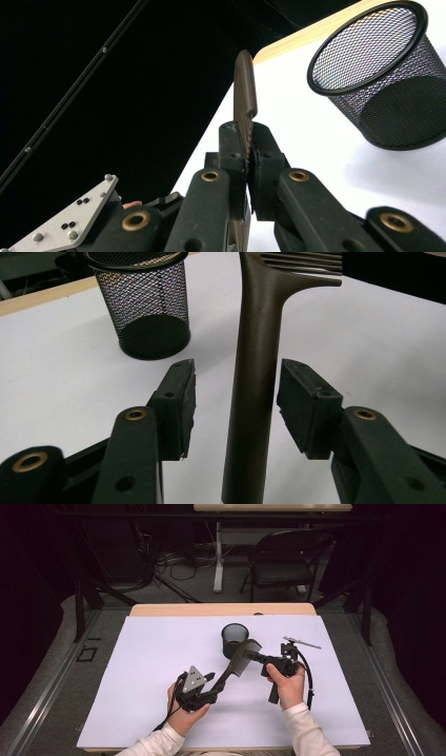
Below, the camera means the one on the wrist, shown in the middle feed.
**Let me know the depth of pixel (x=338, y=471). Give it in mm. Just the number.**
71

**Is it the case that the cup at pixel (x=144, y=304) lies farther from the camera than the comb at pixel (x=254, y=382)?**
Yes.

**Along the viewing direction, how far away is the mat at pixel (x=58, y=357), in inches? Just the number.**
9.8

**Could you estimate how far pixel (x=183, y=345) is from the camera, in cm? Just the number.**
26.1

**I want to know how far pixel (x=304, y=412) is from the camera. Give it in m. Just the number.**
0.081

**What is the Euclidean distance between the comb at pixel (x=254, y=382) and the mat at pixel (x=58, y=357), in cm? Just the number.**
24.9

